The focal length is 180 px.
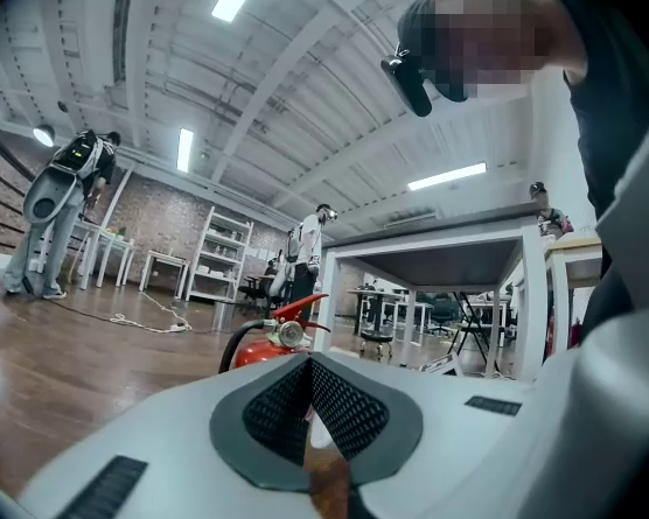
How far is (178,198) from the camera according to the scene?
10.430ft

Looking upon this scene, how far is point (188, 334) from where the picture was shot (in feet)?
3.845

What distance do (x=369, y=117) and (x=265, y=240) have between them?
3855mm

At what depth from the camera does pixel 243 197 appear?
3.917 metres

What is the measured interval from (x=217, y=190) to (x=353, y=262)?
4209 mm

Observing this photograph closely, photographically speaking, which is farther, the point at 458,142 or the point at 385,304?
the point at 385,304

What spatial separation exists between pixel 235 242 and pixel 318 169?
2299 mm

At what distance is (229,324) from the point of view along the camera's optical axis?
1756 mm

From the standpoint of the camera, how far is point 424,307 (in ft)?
14.259

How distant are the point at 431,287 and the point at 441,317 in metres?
3.928

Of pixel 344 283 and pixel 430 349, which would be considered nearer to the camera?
pixel 430 349

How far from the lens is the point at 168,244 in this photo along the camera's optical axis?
300.0 cm

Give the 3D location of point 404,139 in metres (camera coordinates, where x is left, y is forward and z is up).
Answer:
(-1.287, 2.376, 1.901)

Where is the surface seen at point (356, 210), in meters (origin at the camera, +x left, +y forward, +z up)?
(-0.878, 4.679, 1.333)

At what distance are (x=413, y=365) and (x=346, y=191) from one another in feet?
12.166

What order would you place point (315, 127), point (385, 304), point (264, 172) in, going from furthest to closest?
point (385, 304) > point (264, 172) > point (315, 127)

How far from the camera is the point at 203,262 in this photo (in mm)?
3527

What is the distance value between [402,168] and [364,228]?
279.4 cm

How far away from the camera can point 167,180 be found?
2.950m

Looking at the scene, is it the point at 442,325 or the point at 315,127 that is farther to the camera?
the point at 442,325

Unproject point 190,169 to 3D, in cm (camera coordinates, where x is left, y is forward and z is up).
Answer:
(323.3, 336.3, 224.4)

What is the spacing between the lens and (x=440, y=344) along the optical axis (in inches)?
103.17

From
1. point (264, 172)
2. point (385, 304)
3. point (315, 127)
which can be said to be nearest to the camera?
point (315, 127)
